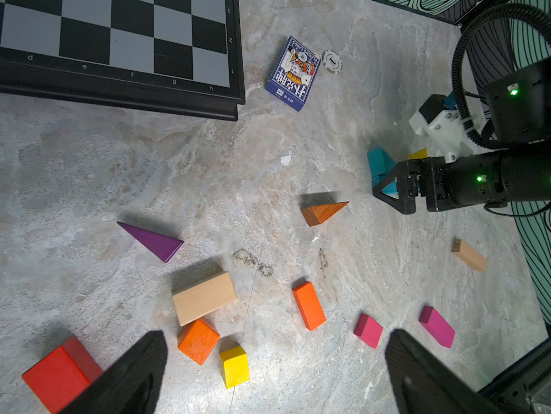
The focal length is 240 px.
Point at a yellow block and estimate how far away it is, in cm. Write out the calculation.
Pixel: (234, 366)
Endpoints: (222, 368), (248, 364)
Size in pixels = √((248 − 222)² + (368 − 364)²) = 26 px
Physical size ≈ 2.6 cm
Depth = focal length × physical size ÷ size in pixels = 240 × 2.6 ÷ 26 = 24.0 cm
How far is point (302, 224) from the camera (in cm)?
32.8
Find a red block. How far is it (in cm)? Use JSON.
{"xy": [62, 374], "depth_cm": 18.9}
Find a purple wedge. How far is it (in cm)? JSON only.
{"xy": [153, 240], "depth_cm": 23.1}
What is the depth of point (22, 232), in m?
0.217
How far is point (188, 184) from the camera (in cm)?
27.9
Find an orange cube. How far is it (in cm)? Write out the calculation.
Pixel: (198, 341)
Endpoints: (183, 329), (212, 349)
Size in pixels = √((212 − 183)² + (349 − 329)²) = 35 px
Physical size ≈ 3.3 cm
Depth = focal length × physical size ÷ size in pixels = 240 × 3.3 ÷ 35 = 22.6 cm
